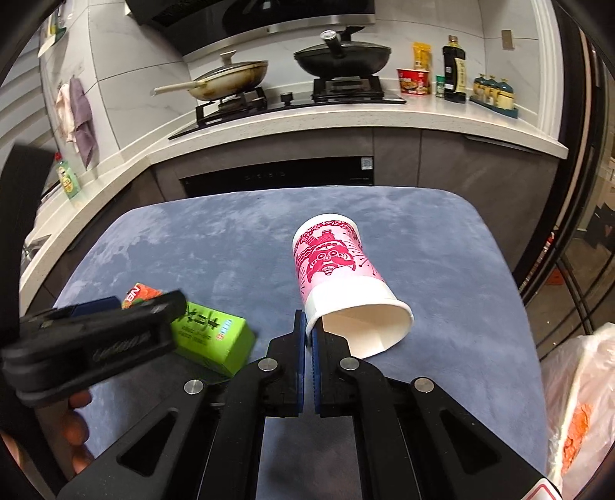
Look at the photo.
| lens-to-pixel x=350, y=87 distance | 622 millimeters |
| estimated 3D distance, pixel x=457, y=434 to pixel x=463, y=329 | 139 millimeters |
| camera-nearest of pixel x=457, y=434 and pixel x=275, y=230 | pixel x=457, y=434 |
